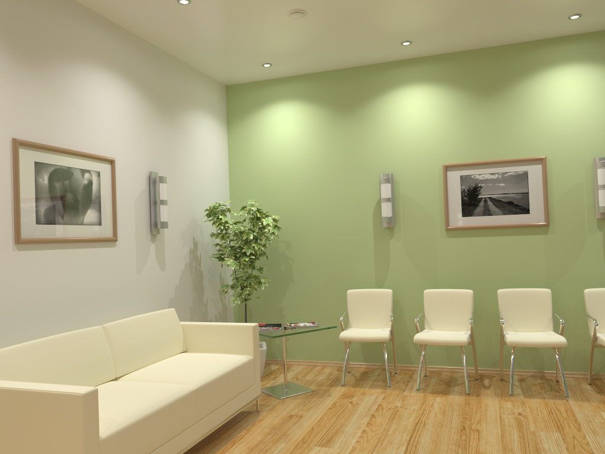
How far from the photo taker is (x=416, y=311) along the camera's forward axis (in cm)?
561

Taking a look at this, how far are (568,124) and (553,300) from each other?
1740mm

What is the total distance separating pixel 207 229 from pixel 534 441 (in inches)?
148

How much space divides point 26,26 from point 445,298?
4.31 meters

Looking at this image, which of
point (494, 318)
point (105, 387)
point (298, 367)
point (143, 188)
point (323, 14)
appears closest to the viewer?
point (105, 387)

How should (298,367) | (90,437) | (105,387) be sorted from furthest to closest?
(298,367) → (105,387) → (90,437)

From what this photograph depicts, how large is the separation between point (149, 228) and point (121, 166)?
0.65 meters

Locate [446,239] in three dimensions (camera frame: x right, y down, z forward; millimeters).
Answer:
(1516, 128, 5521)

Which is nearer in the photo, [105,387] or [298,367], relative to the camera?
[105,387]

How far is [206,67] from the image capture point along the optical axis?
5693 millimetres

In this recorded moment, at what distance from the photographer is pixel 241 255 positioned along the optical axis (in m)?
5.56

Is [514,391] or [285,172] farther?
[285,172]

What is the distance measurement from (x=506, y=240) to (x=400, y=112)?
175 centimetres

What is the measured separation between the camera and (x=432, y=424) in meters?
3.99

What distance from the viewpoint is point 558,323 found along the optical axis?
5.16m

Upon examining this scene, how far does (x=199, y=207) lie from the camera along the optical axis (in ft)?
18.7

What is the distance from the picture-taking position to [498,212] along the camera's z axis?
211 inches

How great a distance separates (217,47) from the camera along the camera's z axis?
5.14 metres

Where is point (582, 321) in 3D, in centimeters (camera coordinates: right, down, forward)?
(272, 92, 509)

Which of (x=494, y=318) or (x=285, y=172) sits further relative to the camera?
(x=285, y=172)

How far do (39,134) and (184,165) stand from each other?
6.10ft

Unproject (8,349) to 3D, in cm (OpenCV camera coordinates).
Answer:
(-168, 70, 300)

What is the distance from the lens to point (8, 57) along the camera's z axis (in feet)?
11.3
